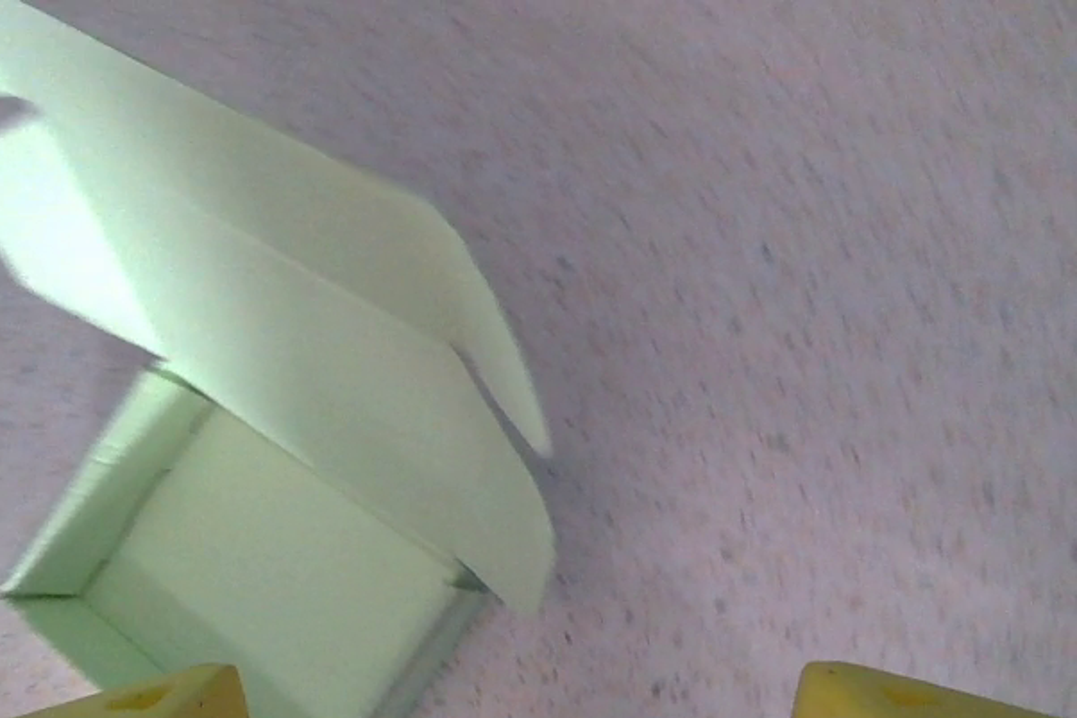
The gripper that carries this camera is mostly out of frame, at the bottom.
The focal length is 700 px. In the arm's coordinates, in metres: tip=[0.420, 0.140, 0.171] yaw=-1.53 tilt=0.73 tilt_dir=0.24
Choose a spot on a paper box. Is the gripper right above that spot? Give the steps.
Paper box: pixel (299, 505)
Spot straight below the gripper: (597, 648)
Offset right in the picture ≈ -0.119 m
Offset up in the picture ≈ 0.055 m
Picture right, in the arm's axes = (cos(yaw), sin(yaw)) = (cos(-1.53), sin(-1.53)) = (0.041, -0.999)
Picture up, in the arm's axes = (-sin(yaw), cos(yaw)) = (0.999, 0.041)
Move = offset right × picture right + offset up × picture up = -0.119 × (0.041, -0.999) + 0.055 × (0.999, 0.041) = (0.050, 0.121) m
New position = tip + move = (0.420, 0.140) + (0.050, 0.121) = (0.470, 0.261) m
Length of the move = √(0.050² + 0.121²) = 0.131 m
Lined up (within 0.02 m)? 0.131 ≥ 0.02, so no
